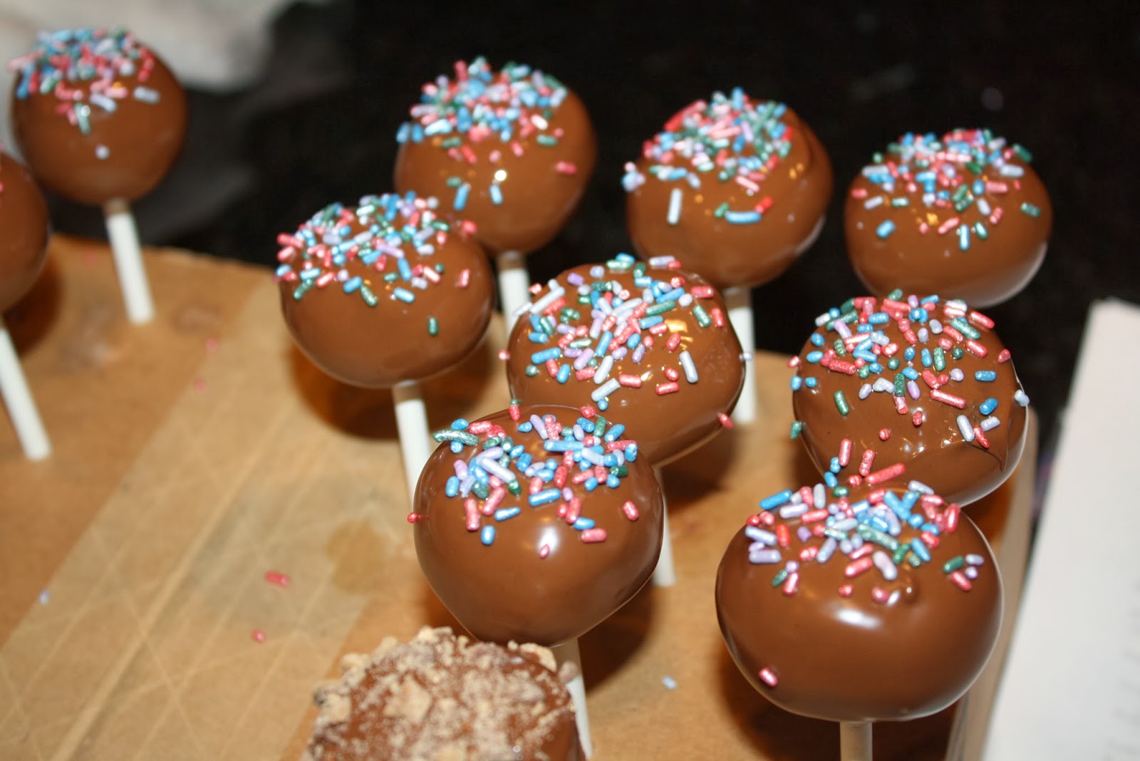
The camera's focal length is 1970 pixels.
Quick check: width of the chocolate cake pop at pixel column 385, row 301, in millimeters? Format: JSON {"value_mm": 37}
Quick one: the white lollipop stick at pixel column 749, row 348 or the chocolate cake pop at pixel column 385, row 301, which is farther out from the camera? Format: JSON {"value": "white lollipop stick"}
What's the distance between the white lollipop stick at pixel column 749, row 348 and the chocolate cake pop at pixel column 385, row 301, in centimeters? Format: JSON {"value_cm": 8.8}
